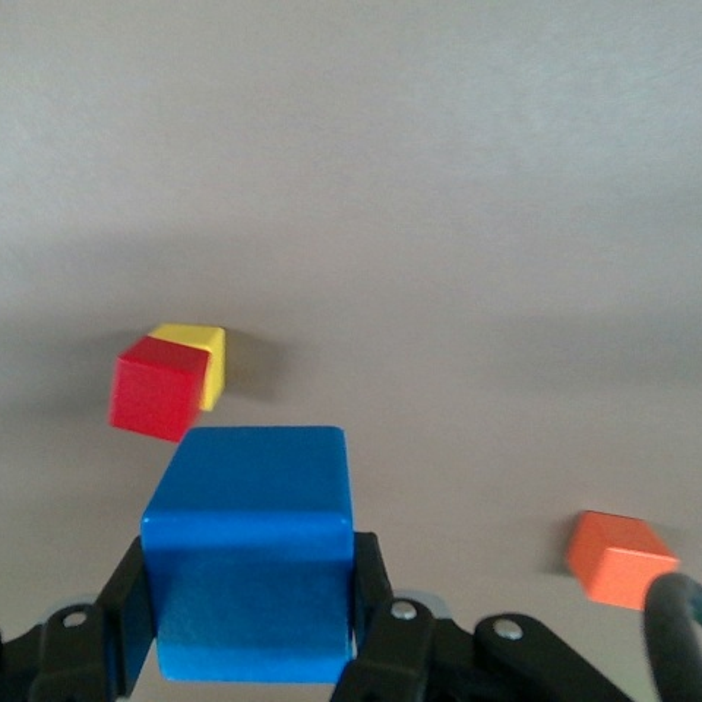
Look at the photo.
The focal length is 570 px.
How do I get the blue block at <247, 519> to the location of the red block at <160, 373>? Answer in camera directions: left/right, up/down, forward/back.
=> 6.9 cm to the left, 2.6 cm up, 21.1 cm forward
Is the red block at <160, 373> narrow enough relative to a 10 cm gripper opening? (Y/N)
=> Y
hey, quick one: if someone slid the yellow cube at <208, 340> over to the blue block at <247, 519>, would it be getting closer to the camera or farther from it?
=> Closer
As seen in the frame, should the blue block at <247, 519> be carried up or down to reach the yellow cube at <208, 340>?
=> Up
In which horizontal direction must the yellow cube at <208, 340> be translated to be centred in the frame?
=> Right
